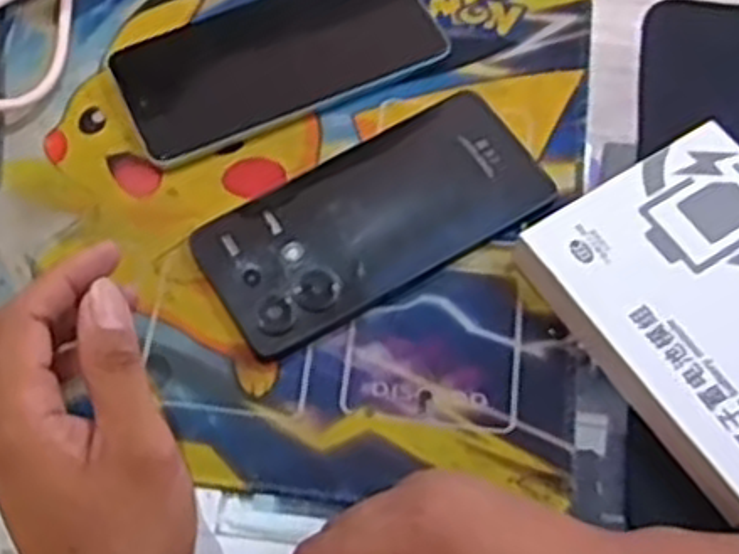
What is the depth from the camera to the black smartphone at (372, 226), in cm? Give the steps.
Opposite edges: (222, 302), (522, 142)
Actual size across the line of sight: about 15.7 cm
Size in pixels = sqrt((522 - 222)^2 + (302 - 142)^2) = 340 px
Focal length: about 1030 px
Depth = focal length * actual size / size in pixels = 1030 * 15.7 / 340 = 47.6 cm
